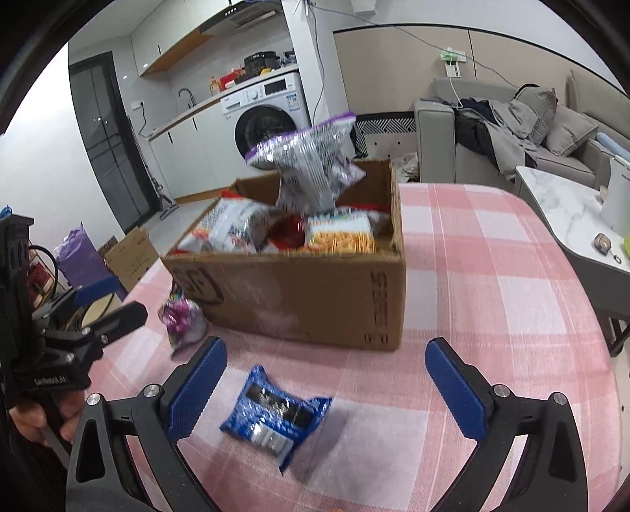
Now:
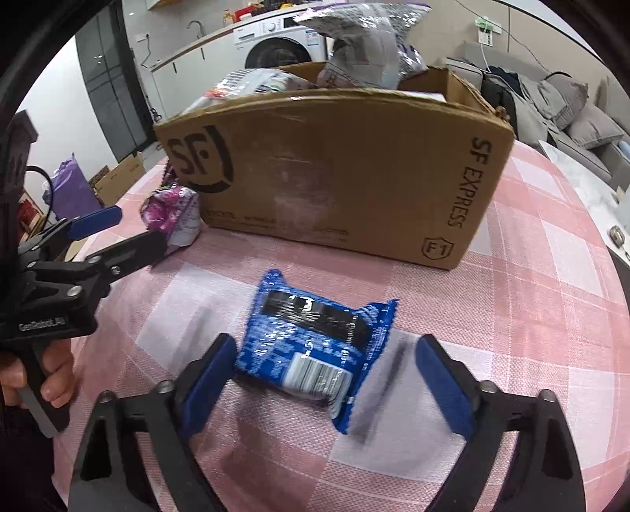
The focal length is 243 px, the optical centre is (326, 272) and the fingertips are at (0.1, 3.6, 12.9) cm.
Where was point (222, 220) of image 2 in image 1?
[221, 322]
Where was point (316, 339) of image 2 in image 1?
[273, 417]
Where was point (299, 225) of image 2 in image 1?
[276, 329]
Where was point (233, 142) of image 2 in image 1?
[218, 279]
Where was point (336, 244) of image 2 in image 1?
[305, 339]
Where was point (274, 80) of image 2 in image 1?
[241, 220]
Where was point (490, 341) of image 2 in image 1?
[425, 402]
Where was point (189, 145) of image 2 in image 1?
[189, 275]
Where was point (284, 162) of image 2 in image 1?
[255, 293]
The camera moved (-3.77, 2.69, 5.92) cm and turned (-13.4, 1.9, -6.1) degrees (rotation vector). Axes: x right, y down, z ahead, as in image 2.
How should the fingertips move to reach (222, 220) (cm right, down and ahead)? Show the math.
Same point in image 1: (221, 322)
Lens distortion: too large to triangulate
Depth ≈ 18.2 cm
Right of the camera ≈ -8.5 cm
Down from the camera ≈ -4.3 cm
Offset = (right, down, depth) − fingertips = (-8.5, -4.3, 18.2) − (0.1, 3.6, 12.9) = (-8.6, -7.9, 5.3) cm
Between the fingers? no
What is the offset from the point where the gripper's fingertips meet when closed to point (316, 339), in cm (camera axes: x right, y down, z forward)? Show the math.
Same point in image 1: (273, 417)
Lens distortion: too large to triangulate
Depth ≈ 10.3 cm
Right of the camera = (x − centre x) × depth ÷ focal length = (316 − 326) × 10.3 ÷ 243 = -0.4 cm
Down from the camera = (y − centre y) × depth ÷ focal length = (339 − 272) × 10.3 ÷ 243 = 2.8 cm
Offset = (right, down, depth) − fingertips = (-0.4, 2.8, 10.3) − (0.1, 3.6, 12.9) = (-0.5, -0.8, -2.6) cm
Between the fingers? maybe
